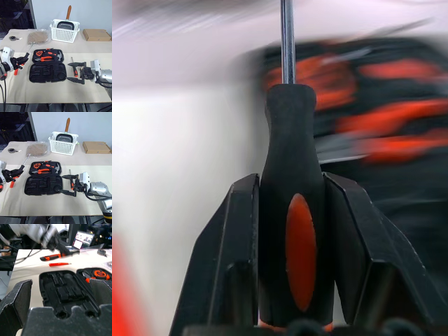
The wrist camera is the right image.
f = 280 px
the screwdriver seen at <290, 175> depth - 3.1 in
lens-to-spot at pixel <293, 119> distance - 3.7 in
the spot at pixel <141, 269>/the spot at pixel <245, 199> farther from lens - the spot at pixel <141, 269>
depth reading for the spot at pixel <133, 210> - 6.8 in
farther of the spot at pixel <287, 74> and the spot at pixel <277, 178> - the spot at pixel <287, 74>
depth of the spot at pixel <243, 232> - 2.4 in
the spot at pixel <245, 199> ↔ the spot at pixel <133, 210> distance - 5.3 in
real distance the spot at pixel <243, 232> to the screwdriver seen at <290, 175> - 1.0 in
